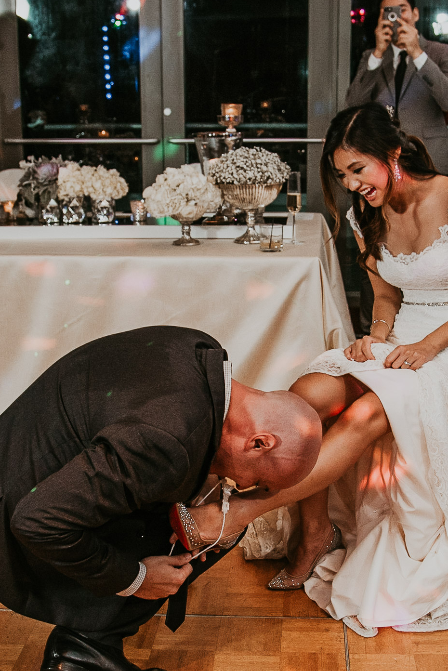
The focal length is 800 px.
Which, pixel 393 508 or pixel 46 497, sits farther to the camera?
pixel 393 508

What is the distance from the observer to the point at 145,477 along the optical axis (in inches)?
46.7

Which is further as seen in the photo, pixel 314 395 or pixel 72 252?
pixel 72 252

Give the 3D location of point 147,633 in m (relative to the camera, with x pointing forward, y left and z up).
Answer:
(1.71, 0.17, -0.64)

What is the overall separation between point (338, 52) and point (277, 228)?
7.89 ft

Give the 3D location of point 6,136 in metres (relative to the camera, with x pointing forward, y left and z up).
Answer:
(4.97, 1.33, 1.21)

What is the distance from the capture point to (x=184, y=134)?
485 centimetres

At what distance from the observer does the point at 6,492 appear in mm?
1341

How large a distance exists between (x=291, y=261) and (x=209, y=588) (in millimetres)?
988

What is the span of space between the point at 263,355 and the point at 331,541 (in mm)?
736

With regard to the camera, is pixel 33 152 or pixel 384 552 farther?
pixel 33 152

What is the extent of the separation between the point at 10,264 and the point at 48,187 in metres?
0.60

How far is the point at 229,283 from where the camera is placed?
95.1 inches

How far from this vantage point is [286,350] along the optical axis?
2.46m

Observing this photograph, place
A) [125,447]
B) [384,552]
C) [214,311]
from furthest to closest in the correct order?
[214,311], [384,552], [125,447]

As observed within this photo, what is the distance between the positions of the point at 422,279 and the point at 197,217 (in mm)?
876

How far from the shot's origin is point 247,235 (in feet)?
8.80

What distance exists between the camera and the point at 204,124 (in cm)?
487

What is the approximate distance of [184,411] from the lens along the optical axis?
3.95 ft

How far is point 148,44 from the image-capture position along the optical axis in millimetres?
4768

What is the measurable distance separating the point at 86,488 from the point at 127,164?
403cm

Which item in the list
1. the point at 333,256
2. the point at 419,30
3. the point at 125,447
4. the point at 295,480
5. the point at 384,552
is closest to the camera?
the point at 125,447

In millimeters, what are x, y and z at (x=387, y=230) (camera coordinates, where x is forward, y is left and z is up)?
(2105, -430, 274)
